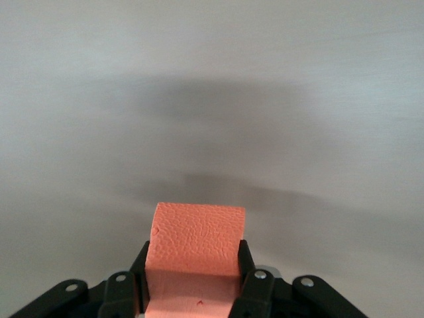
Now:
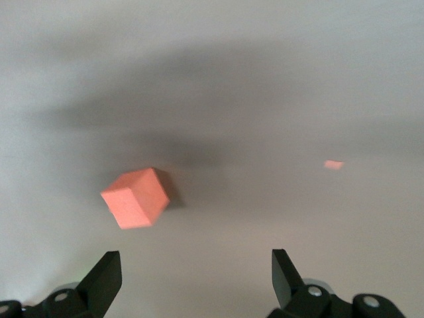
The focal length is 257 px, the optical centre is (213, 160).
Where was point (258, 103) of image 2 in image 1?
[123, 193]
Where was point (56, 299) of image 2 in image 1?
on the gripper
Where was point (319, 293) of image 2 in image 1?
on the gripper
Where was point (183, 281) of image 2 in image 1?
out of view
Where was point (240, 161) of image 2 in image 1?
[100, 248]
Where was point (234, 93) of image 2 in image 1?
[101, 175]
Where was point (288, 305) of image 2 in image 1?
on the gripper
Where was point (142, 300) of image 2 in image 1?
out of view
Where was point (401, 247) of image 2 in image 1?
out of view
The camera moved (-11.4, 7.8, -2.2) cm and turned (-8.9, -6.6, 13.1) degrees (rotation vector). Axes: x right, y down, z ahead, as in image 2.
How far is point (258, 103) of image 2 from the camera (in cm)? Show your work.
Match in image 1: (123, 193)
Lens distortion: small
Corrected for the turn = (123, 193) rotated by (8.9, 6.6, -13.1) degrees = (161, 168)
Shift in x = 161 - 258 = -97 px
Pixels from centre = 161 - 213 = -52 px
Depth = (focal length * move right - pixels from centre * move ahead) / shift = (257 * (-11.4) - (-52) * (-2.2)) / (-97) = (-2929.8 - 114.4) / (-97) = -3044.2 / (-97) = 31.4 cm
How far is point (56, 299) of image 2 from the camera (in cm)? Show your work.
Match in image 1: it moves with the camera, so can't triangulate
Depth: about 10.1 cm
